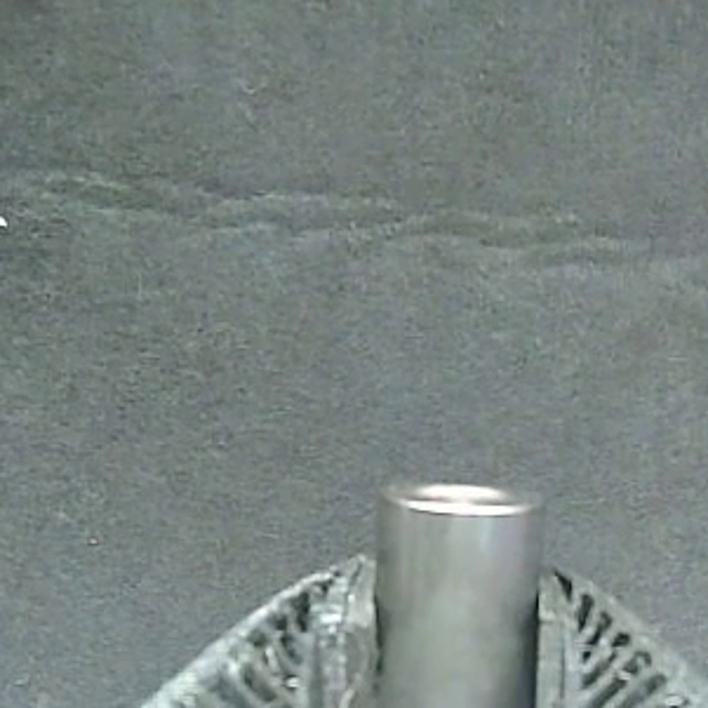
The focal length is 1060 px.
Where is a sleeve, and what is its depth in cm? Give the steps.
Location: (459, 671)
Opposite edges: (379, 656), (536, 662)
Size in the image = √((536 - 379)² + (662 - 656)²) = 157 px
Physical size ≈ 1.9 cm
Depth = focal length · physical size / size in the image = 1060 · 1.9 / 157 = 12.8 cm
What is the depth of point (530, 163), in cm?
27.7
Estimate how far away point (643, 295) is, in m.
0.280
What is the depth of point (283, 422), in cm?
27.3
